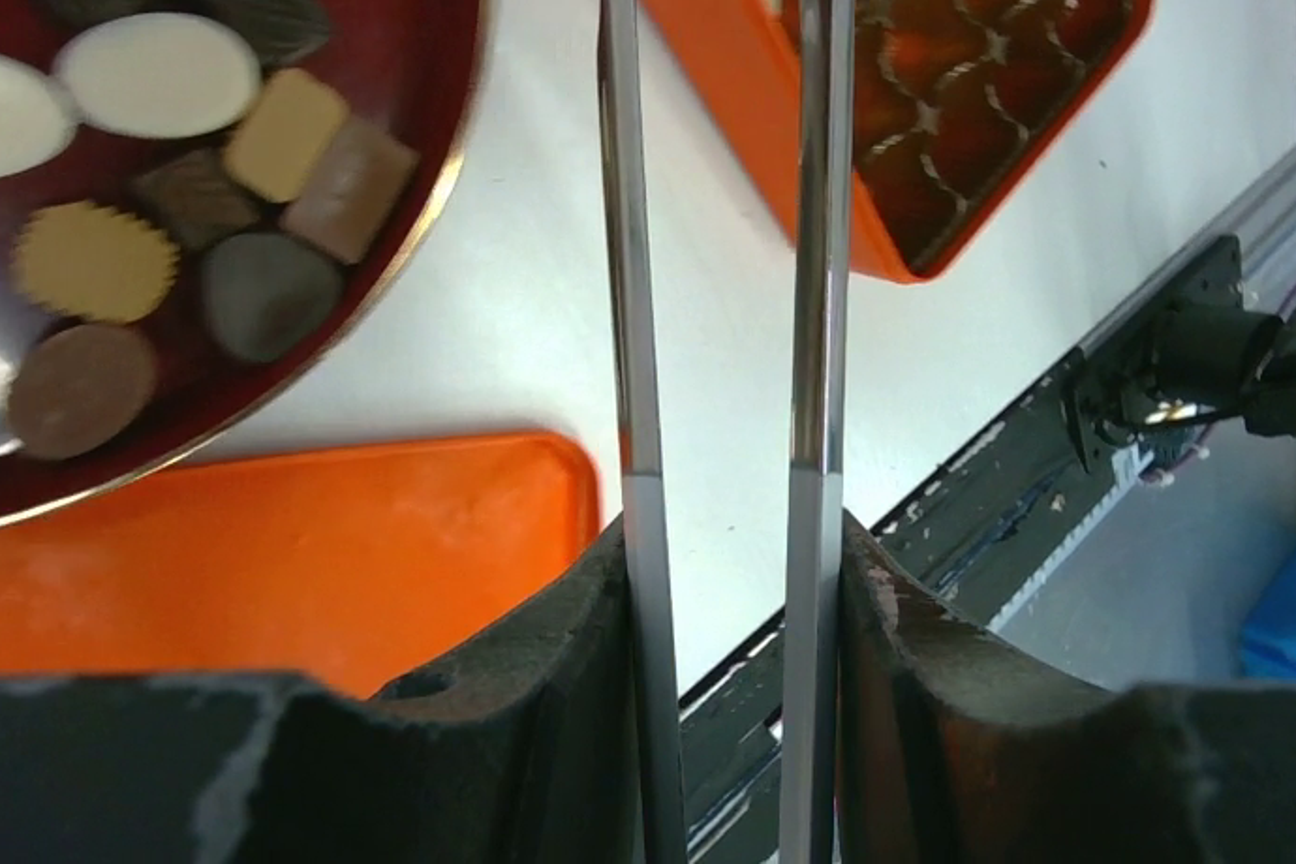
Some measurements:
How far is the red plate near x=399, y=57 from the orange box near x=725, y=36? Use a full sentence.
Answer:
Measured point to point, the red plate near x=399, y=57 and the orange box near x=725, y=36 are 9.7 cm apart.
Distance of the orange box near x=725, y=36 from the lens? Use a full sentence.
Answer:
In camera coordinates, the orange box near x=725, y=36 has a depth of 25.1 cm.
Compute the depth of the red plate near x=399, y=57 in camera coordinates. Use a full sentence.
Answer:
Looking through the camera, the red plate near x=399, y=57 is about 23.3 cm away.
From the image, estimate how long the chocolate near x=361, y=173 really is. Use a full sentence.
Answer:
Based on the photo, the length of the chocolate near x=361, y=173 is estimated at 3.6 cm.
